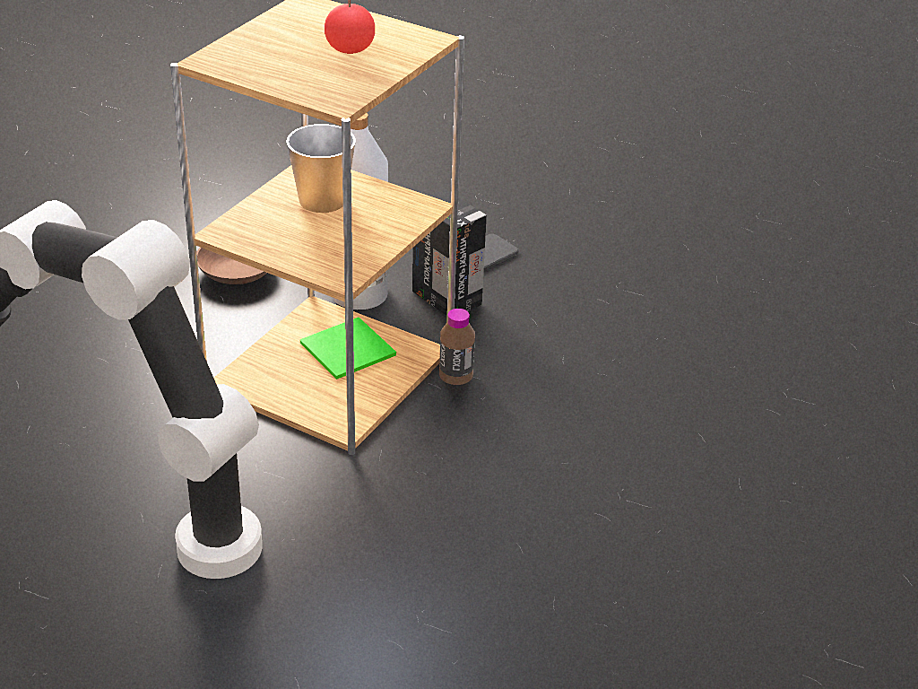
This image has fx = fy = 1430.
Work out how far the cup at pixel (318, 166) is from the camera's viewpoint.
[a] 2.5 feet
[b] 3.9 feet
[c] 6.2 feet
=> [c] 6.2 feet
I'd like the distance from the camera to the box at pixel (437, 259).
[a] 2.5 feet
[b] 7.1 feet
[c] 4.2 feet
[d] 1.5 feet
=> [b] 7.1 feet
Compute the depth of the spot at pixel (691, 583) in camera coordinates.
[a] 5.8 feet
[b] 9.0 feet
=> [a] 5.8 feet
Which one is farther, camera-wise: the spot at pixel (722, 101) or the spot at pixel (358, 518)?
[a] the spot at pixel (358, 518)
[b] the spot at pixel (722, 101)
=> [b] the spot at pixel (722, 101)
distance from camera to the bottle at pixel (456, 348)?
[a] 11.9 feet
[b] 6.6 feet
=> [b] 6.6 feet
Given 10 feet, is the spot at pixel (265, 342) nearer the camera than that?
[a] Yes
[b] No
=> [a] Yes
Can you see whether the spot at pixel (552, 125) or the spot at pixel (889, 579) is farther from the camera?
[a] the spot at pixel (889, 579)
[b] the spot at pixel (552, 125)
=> [b] the spot at pixel (552, 125)
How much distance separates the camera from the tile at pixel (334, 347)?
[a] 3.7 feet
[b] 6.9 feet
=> [b] 6.9 feet
